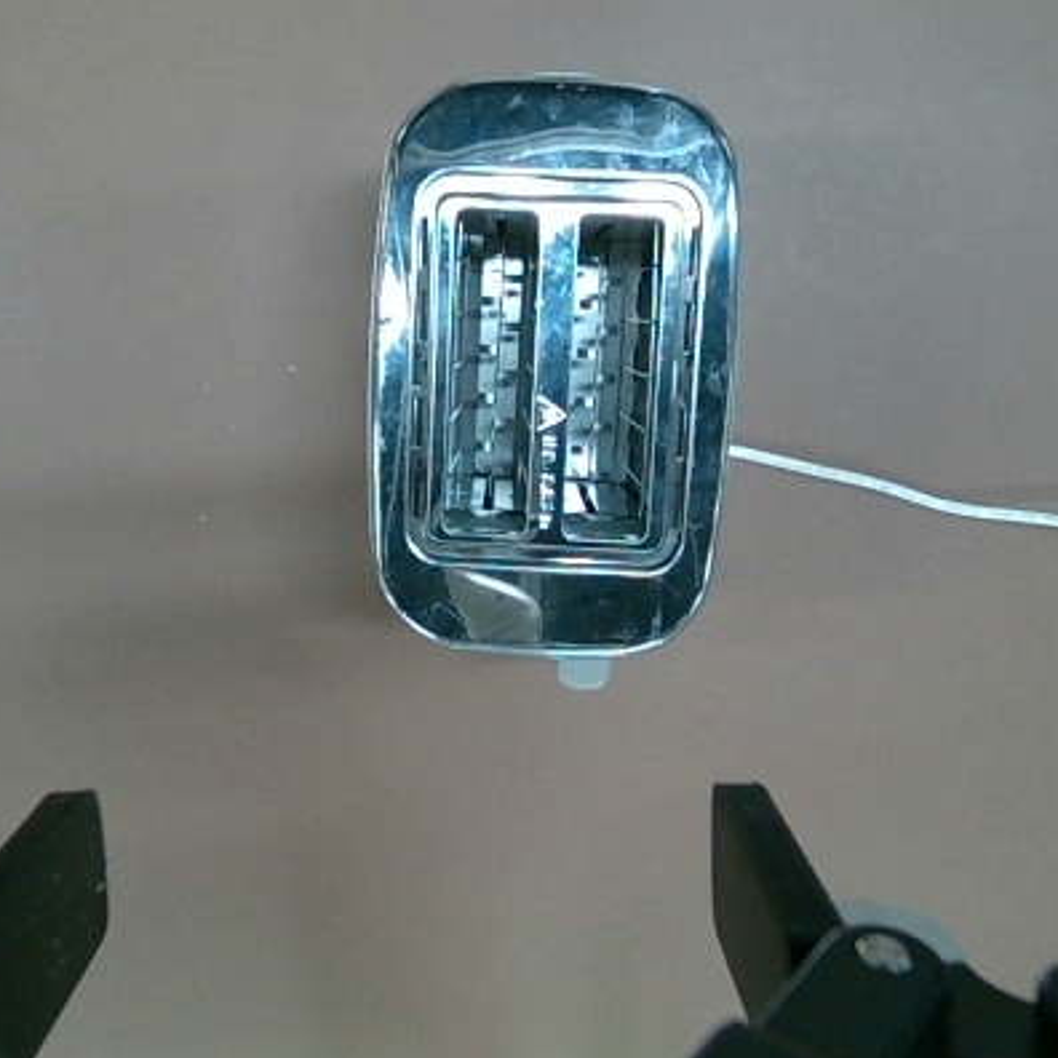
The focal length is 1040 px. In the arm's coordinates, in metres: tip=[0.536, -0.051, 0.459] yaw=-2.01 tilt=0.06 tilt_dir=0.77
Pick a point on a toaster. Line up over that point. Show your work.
Toaster: at (549, 410)
Where the gripper would land: (481, 500)
Error right in the picture ≈ 0.030 m
Error up in the picture ≈ 0.040 m
Picture right, in the arm's axes = (cos(yaw), sin(yaw)) = (cos(-2.01), sin(-2.01)) = (-0.425, -0.905)
Picture up, in the arm's axes = (-sin(yaw), cos(yaw)) = (0.905, -0.425)
Move = error right × picture right + error up × picture up = 0.030 × (-0.425, -0.905) + 0.040 × (0.905, -0.425) = (0.023, -0.044) m
New position = tip + move = (0.536, -0.051) + (0.023, -0.044) = (0.559, -0.095) m
Distance to move = √(0.023² + (-0.044)²) = 0.050 m
Already lined up (within 0.02 m)? 0.050 ≥ 0.02, so no
